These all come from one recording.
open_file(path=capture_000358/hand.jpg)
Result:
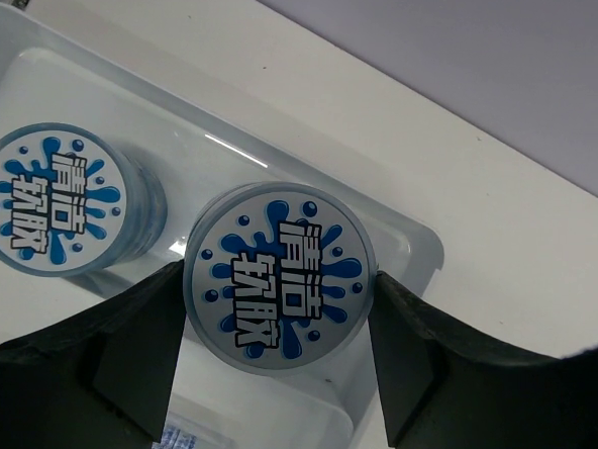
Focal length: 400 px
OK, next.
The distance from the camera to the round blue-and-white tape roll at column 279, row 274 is 12.6 centimeters.
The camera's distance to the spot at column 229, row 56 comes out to 24.3 centimeters.
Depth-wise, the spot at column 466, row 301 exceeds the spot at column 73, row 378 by 18.8 centimeters.
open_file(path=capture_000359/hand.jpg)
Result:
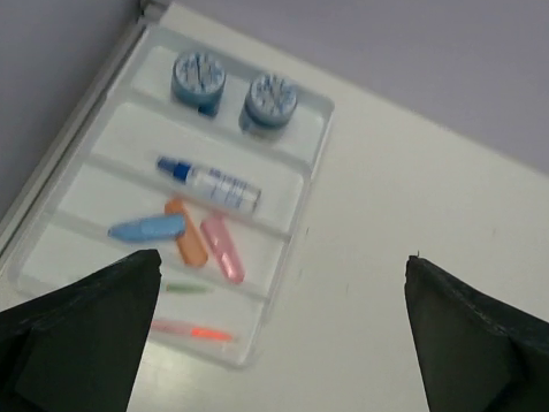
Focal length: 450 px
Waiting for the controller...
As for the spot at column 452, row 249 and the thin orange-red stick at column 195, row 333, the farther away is the spot at column 452, row 249.
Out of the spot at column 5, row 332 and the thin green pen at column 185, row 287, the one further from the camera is the thin green pen at column 185, row 287.
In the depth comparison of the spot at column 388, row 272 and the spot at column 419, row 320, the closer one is the spot at column 419, row 320.
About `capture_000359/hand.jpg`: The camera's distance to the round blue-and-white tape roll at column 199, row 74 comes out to 54.5 centimeters.
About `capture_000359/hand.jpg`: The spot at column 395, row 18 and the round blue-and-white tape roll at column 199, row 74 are 26.0 centimeters apart.
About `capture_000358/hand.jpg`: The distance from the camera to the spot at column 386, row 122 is 25.4 centimeters.
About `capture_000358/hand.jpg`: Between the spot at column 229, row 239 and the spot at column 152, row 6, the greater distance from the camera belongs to the spot at column 152, row 6.
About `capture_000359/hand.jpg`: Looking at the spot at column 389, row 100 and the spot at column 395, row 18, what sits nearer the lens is the spot at column 395, row 18.
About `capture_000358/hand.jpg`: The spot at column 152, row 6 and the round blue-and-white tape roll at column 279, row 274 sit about 20.2 centimeters from each other.
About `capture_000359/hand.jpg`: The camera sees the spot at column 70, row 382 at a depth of 9.5 centimeters.
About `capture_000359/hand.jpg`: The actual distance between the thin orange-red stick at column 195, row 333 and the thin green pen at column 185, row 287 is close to 5.2 centimeters.
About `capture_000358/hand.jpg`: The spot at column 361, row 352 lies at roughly 24.2 centimeters from the camera.
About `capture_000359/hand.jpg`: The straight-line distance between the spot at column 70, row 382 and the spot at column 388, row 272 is 53.3 centimeters.
